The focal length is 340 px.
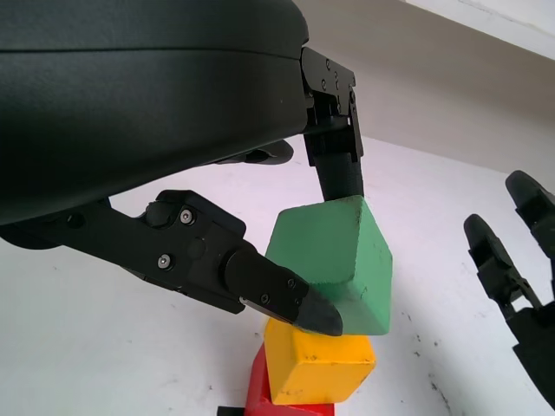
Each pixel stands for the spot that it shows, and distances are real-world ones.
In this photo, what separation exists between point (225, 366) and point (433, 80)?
55.6cm

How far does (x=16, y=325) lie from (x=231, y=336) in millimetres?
142

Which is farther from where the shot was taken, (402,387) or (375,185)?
(375,185)

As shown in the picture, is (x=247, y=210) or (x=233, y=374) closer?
(x=233, y=374)

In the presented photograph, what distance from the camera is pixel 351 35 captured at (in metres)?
0.52

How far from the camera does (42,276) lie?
25.1 cm

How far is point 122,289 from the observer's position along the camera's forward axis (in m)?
0.26

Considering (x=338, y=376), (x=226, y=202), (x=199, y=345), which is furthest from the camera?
(x=226, y=202)

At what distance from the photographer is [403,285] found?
361 millimetres

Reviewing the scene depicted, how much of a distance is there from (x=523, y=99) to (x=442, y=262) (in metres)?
0.40

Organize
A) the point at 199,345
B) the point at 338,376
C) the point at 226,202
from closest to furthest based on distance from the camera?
the point at 338,376 → the point at 199,345 → the point at 226,202

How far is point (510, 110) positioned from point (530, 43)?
153mm

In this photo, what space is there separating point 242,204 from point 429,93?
41.3 centimetres

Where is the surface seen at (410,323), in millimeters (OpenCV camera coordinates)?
(129, 114, 325)

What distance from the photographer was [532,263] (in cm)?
47.4

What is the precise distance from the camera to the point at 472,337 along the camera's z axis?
338mm

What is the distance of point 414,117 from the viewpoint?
61.4 centimetres

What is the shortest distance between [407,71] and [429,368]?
0.46 metres

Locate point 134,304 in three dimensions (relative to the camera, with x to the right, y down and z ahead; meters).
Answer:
(-0.107, 0.075, 0.255)

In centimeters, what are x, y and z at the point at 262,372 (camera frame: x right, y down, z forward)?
(-0.9, 10.0, 20.2)

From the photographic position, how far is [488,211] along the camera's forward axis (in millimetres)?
555

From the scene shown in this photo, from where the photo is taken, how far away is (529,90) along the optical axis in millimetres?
596

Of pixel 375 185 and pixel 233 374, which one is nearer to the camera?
pixel 233 374
